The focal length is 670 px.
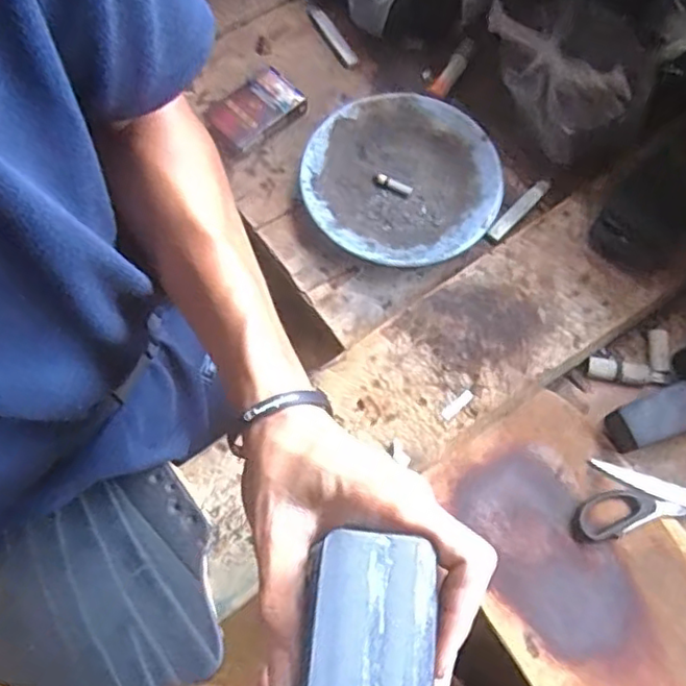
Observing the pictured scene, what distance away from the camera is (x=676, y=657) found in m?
0.539

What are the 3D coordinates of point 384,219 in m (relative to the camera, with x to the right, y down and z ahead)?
(0.041, -0.122, 0.662)

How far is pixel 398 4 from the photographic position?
2.383ft

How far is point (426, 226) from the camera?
0.656m

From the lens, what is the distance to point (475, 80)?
692 millimetres

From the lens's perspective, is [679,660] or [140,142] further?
[679,660]

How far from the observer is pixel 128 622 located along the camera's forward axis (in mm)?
517

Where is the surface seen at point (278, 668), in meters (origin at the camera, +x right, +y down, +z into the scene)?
(-0.025, 0.129, 0.266)

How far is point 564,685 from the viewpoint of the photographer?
52.7cm

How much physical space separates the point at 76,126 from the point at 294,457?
18.5cm

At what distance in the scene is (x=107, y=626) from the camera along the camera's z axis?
516 mm

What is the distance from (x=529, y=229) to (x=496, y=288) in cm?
7.4

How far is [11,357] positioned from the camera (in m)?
0.342

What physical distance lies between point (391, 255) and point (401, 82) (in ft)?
0.719

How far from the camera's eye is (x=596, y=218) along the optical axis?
2.135 ft

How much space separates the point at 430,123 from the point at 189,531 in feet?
1.495

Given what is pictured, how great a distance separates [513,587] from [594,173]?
395mm

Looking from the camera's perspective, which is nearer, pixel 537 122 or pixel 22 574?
pixel 22 574

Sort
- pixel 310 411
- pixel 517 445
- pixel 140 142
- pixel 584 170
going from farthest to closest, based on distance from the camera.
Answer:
1. pixel 584 170
2. pixel 517 445
3. pixel 140 142
4. pixel 310 411

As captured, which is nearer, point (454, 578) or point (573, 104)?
point (454, 578)

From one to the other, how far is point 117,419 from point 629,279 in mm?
473

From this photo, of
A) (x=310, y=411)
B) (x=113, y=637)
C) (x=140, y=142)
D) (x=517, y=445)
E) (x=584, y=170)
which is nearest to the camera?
(x=310, y=411)

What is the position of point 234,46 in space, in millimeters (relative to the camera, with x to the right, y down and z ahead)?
(-120, -326, 739)
